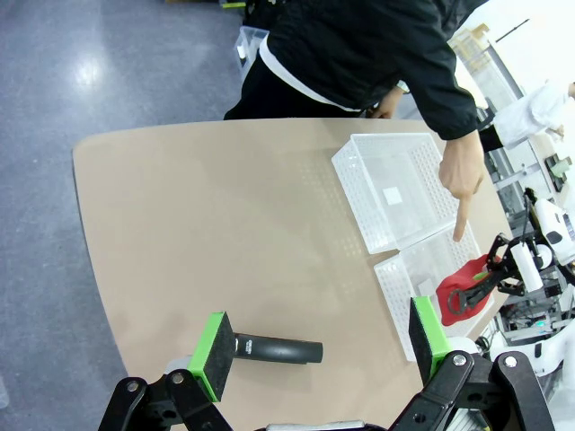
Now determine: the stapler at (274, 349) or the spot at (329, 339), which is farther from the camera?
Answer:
spot at (329, 339)
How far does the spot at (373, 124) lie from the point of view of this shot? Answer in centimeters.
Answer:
72
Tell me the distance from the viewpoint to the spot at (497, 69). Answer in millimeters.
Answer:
2481
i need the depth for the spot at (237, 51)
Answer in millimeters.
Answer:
1754
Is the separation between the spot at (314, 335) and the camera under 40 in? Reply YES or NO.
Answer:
YES.
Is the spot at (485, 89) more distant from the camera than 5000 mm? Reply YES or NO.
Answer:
NO.
